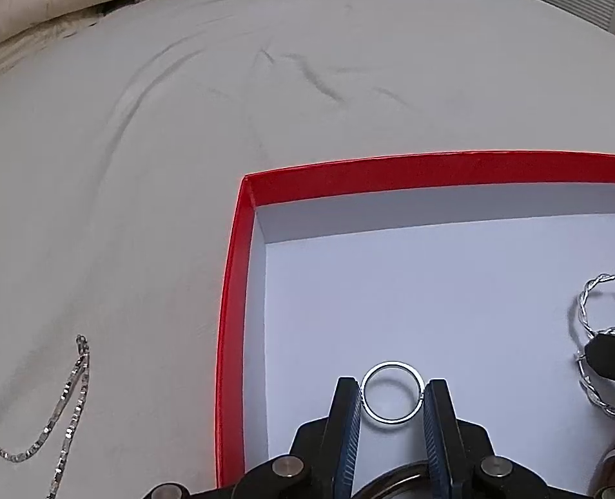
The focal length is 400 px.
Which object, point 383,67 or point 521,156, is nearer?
point 521,156

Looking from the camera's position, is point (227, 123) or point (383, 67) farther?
point (383, 67)

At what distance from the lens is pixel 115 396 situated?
14.2 cm

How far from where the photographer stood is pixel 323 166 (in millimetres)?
151

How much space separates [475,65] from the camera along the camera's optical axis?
31.0 centimetres

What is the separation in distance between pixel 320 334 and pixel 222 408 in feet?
0.185

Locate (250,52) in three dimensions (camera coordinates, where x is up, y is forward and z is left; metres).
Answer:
(0.201, 0.370, 0.066)

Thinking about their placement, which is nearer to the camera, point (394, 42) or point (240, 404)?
point (240, 404)

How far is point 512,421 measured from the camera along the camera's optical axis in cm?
11.1

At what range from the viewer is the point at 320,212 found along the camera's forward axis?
0.546ft

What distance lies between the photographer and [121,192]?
0.763 ft

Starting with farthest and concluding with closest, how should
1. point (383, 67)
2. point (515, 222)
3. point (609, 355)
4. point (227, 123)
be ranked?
point (383, 67), point (227, 123), point (515, 222), point (609, 355)

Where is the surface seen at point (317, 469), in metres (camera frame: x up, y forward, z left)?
(-0.048, 0.078, 0.000)

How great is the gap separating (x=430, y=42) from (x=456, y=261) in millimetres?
300

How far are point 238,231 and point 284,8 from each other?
498mm

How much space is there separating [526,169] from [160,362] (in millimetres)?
173

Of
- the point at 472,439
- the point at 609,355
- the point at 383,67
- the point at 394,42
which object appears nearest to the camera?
the point at 472,439

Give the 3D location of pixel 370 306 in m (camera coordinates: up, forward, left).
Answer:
(-0.022, 0.150, -0.024)

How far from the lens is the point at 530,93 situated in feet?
0.887

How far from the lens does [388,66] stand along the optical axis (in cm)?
31.1

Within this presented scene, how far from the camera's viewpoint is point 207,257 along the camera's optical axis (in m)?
0.184

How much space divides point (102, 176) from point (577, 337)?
29.2cm

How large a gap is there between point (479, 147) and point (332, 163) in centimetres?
11.9
